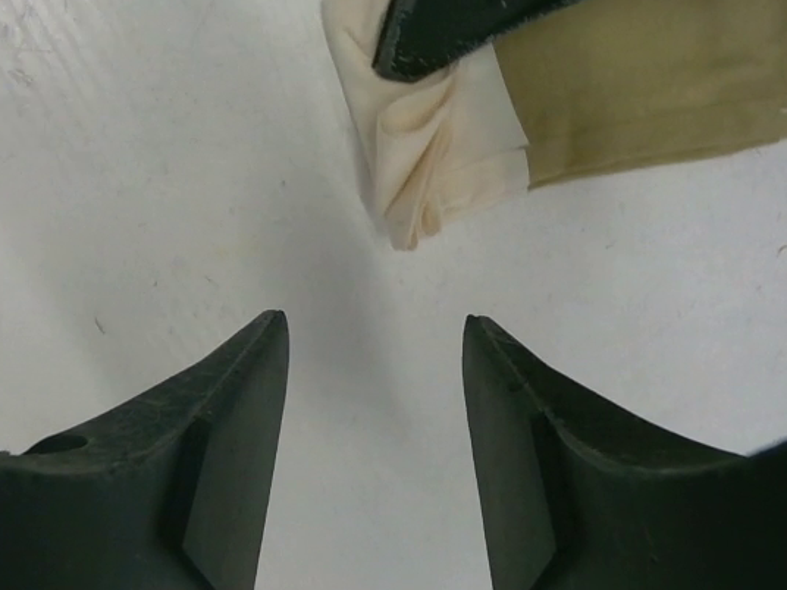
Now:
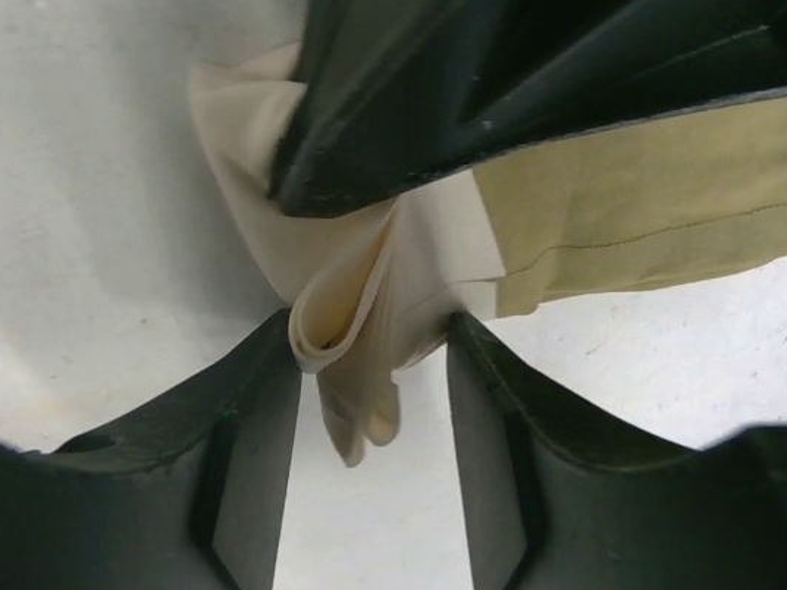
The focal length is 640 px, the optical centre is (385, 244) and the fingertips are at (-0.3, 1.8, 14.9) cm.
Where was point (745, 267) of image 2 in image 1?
[714, 152]
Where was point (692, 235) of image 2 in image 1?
[666, 121]
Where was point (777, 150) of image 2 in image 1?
[718, 57]
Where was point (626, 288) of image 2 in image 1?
[624, 167]
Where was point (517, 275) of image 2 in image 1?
[539, 146]
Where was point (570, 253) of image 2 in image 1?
[577, 136]
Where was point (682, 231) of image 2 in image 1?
[657, 118]
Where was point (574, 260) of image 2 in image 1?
[581, 141]
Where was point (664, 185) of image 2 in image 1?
[637, 82]
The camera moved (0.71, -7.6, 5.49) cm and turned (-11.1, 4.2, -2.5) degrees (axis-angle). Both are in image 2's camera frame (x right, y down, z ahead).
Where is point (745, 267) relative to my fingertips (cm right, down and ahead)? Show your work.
Match in image 1: (714, 152)
Lens distortion: small
Corrected for the turn = (714, 152) rotated by (11.1, -4.2, 2.5) degrees = (676, 40)
Shift in y = 40 - 267 = -227 px
Pixels from centre = 40 - 244 = -204 px
Depth = (focal length * move down - pixels from centre * move ahead) / shift = (640 * (-7.6) - (-204) * 5.49) / (-227) = (-4864 - (-1119.96)) / (-227) = -3744.04 / (-227) = 16.5 cm
Right of the camera = (x - centre x) * depth / focal length = (745 - 385) * 16.5 / 640 = 9.3 cm
Down from the camera = (y - centre y) * depth / focal length = (267 - 244) * 16.5 / 640 = 0.6 cm
Offset = (right, down, depth) - fingertips = (9.3, 0.6, 16.5) - (-0.3, 1.8, 14.9) = (9.6, -1.2, 1.6) cm
Between the fingers? no
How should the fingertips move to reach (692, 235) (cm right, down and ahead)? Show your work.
Match in image 1: (666, 121)
Lens distortion: small
Corrected for the turn = (666, 121) rotated by (11.1, -4.2, 2.5) degrees = (633, 4)
Shift in y = 4 - 235 = -231 px
Pixels from centre = 4 - 244 = -240 px
Depth = (focal length * move down - pixels from centre * move ahead) / shift = (640 * (-7.6) - (-240) * 5.49) / (-231) = (-4864 - (-1317.6)) / (-231) = -3546.4 / (-231) = 15.4 cm
Right of the camera = (x - centre x) * depth / focal length = (692 - 385) * 15.4 / 640 = 7.4 cm
Down from the camera = (y - centre y) * depth / focal length = (235 - 244) * 15.4 / 640 = -0.2 cm
Offset = (right, down, depth) - fingertips = (7.4, -0.2, 15.4) - (-0.3, 1.8, 14.9) = (7.7, -2.0, 0.5) cm
Between the fingers? no
